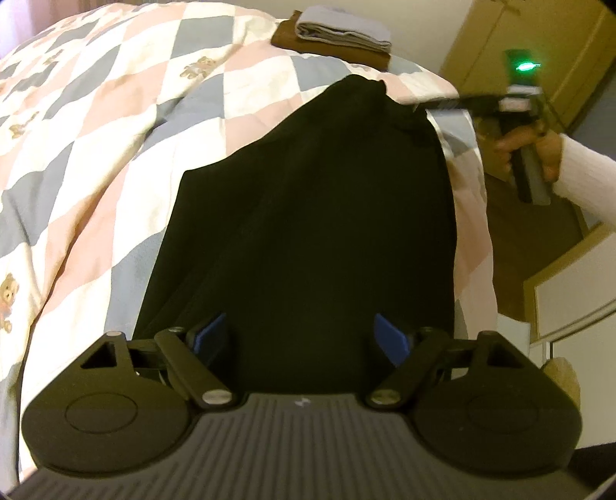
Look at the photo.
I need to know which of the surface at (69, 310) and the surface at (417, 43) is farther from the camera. surface at (417, 43)
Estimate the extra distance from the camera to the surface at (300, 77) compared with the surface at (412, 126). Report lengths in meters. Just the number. 0.090
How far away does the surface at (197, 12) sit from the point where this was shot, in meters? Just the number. 0.447
